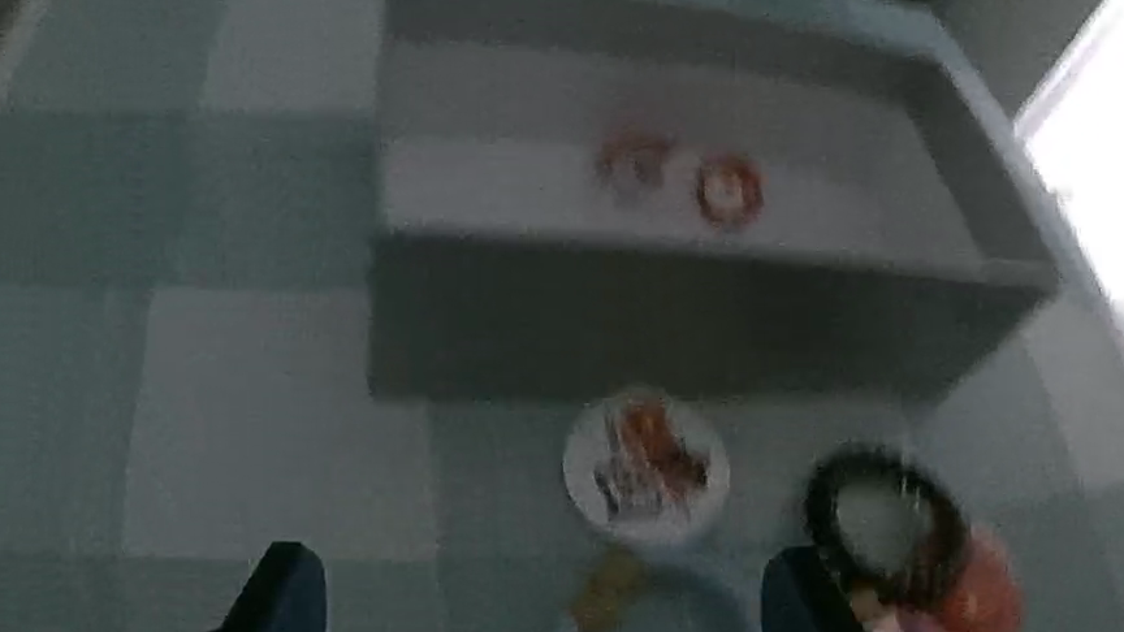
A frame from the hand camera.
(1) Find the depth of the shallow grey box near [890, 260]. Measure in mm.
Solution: Measured from the camera, the shallow grey box near [890, 260] is 171 mm away.
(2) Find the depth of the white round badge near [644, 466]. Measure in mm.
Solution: Measured from the camera, the white round badge near [644, 466] is 198 mm away.
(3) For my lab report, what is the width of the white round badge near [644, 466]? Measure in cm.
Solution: Edge to edge, the white round badge near [644, 466] spans 4 cm.
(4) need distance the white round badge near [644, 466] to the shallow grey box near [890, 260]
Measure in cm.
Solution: The actual distance between the white round badge near [644, 466] and the shallow grey box near [890, 260] is close to 8 cm.
